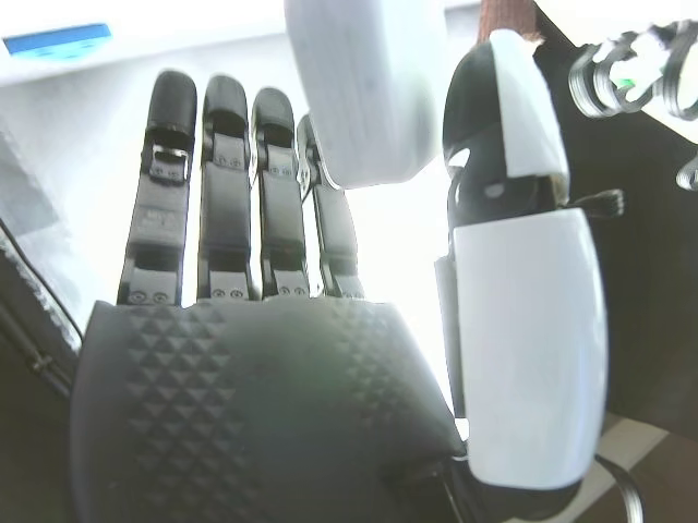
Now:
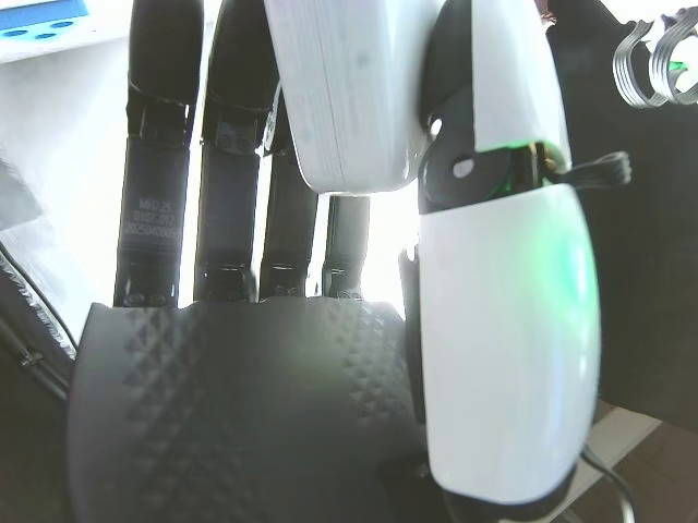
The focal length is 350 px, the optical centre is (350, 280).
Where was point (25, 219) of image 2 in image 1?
[42, 226]
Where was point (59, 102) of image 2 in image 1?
[79, 117]
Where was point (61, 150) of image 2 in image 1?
[79, 161]
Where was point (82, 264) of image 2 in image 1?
[95, 269]
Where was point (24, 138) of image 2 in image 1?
[45, 150]
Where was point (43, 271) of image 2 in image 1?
[57, 276]
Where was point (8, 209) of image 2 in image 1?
[26, 216]
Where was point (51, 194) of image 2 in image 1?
[68, 202]
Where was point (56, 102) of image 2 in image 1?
[76, 117]
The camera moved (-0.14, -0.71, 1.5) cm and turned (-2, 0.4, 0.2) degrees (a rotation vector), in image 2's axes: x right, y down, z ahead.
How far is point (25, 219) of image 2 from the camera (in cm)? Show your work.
Match in image 1: (42, 226)
Lens distortion: too large to triangulate
Depth by eye ≈ 33.1 cm
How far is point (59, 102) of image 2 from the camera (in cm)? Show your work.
Match in image 1: (79, 117)
Lens distortion: too large to triangulate
Depth by eye ≈ 29.7 cm
